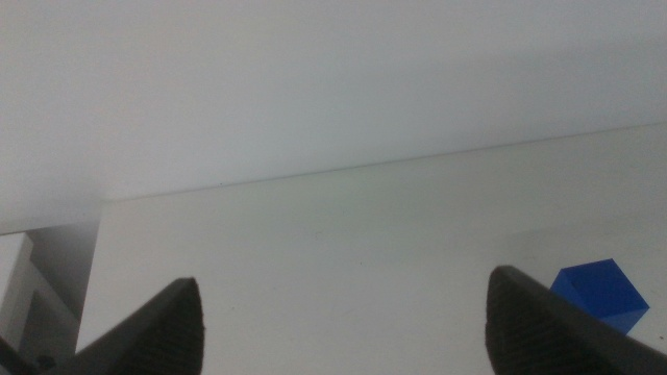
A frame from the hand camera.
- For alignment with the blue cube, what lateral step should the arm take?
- 20.5 cm right.
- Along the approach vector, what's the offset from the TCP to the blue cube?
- 20.9 cm.
